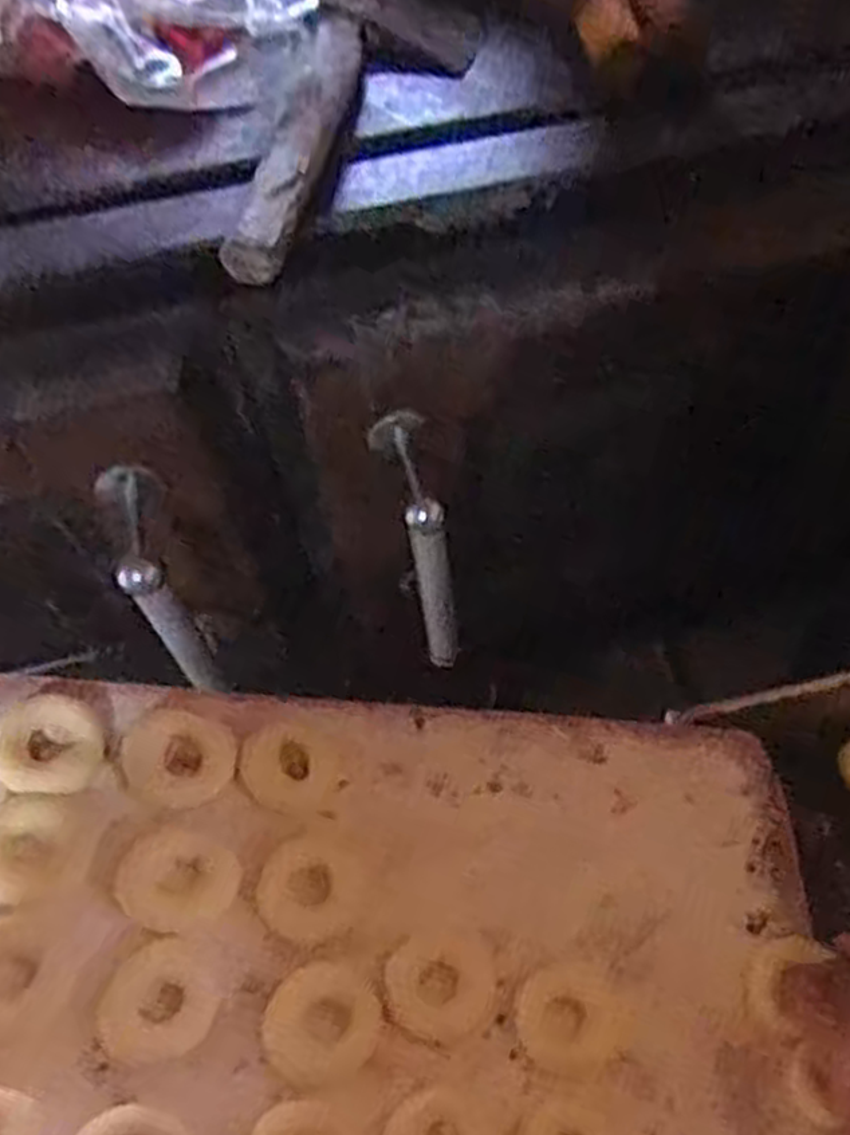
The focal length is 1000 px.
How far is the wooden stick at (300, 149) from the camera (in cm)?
54.4
